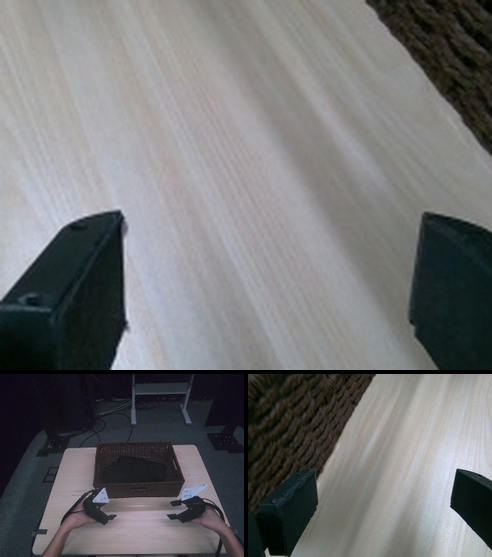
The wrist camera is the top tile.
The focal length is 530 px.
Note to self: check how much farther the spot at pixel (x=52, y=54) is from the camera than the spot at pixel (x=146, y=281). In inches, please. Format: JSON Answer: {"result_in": 2.3}
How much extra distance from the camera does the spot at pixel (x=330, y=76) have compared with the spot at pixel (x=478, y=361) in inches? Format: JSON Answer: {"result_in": 5.7}
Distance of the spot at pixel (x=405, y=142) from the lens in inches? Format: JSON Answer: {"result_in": 8.1}
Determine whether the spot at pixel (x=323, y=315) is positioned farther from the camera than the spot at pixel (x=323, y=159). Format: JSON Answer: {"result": false}
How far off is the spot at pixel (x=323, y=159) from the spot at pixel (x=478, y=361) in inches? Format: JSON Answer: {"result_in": 5.1}
